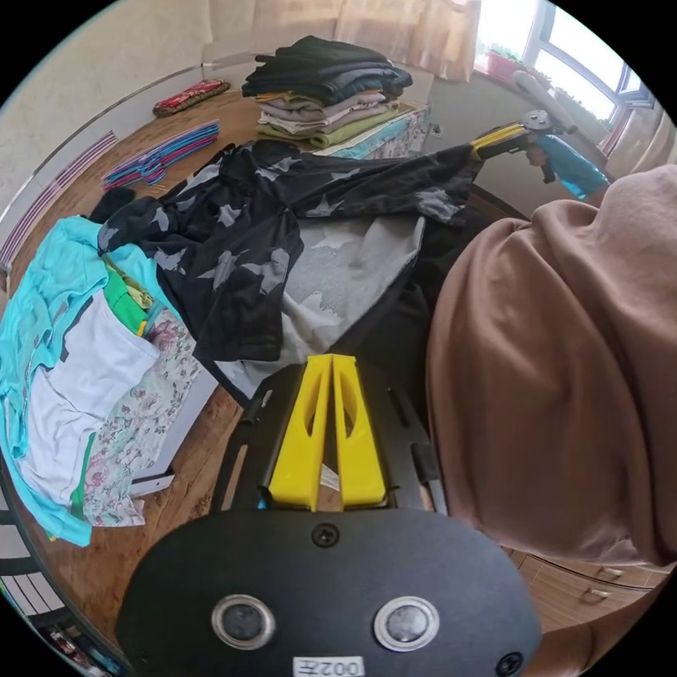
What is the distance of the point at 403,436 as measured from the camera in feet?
0.242

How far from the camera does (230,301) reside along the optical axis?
0.258 metres

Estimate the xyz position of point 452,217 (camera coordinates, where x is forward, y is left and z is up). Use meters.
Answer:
(0.298, -0.171, 0.183)

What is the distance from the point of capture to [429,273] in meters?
0.266

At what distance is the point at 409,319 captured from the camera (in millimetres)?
229

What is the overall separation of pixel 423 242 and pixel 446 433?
0.250m

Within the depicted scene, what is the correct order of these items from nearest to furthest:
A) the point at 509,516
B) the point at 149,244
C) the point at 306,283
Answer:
the point at 509,516 → the point at 306,283 → the point at 149,244

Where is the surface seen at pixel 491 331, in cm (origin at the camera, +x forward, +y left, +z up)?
(15.9, -12.1, 0.7)

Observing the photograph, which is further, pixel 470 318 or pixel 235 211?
pixel 235 211

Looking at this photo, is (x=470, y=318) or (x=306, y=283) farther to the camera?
(x=306, y=283)

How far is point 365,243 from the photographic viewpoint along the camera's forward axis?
32.5 cm

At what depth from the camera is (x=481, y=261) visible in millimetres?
209

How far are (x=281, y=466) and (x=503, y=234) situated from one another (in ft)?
1.076

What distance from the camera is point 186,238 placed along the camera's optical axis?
35.5 cm

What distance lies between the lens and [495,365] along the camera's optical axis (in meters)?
0.147

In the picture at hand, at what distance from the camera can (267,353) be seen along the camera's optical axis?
24.4cm

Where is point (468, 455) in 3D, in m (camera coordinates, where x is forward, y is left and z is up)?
(0.154, -0.107, -0.093)

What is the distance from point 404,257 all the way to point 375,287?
6.5 cm

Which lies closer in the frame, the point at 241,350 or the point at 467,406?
the point at 467,406

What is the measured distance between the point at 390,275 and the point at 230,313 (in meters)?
0.199

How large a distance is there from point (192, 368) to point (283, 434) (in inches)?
24.63

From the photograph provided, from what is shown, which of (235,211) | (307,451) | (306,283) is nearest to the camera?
(307,451)

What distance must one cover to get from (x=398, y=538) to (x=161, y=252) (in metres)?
0.480
